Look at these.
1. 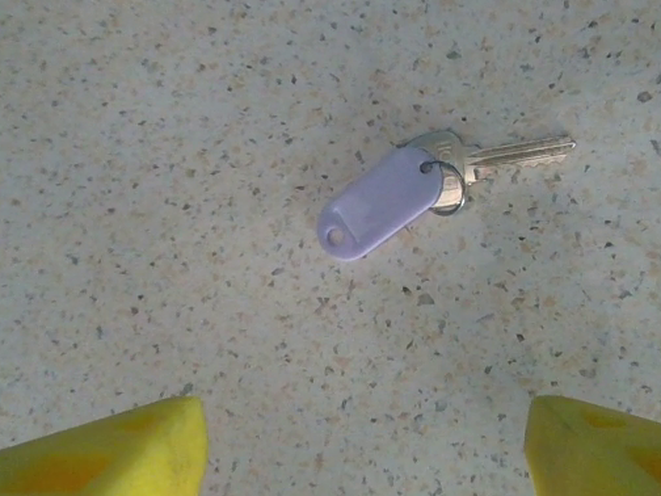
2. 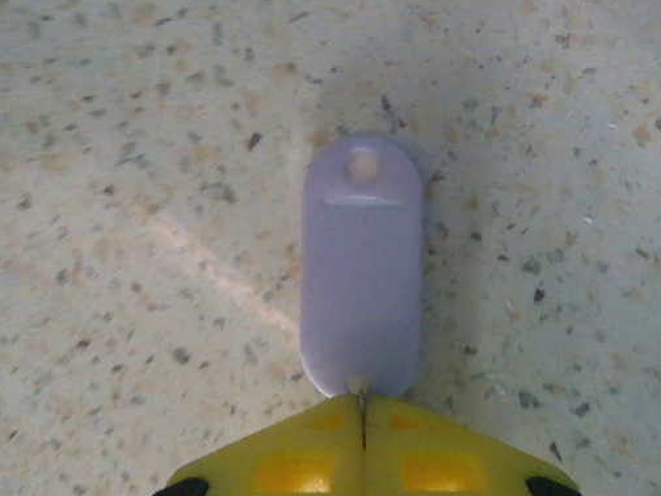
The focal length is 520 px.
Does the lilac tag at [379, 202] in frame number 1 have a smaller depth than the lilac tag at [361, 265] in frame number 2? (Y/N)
N.
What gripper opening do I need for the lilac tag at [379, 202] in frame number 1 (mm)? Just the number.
22
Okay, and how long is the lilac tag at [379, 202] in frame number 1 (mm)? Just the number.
43
